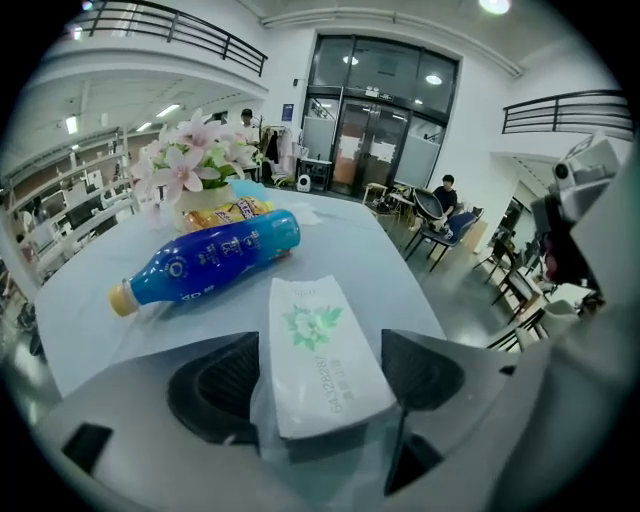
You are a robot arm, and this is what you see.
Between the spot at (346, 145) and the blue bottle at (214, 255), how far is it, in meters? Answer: Roughly 4.28 m in a straight line.
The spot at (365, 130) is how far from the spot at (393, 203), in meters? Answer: It's about 2.60 m.
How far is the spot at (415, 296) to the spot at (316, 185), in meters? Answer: roughly 4.28 m
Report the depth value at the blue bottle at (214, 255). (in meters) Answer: Somewhere near 0.12 m.
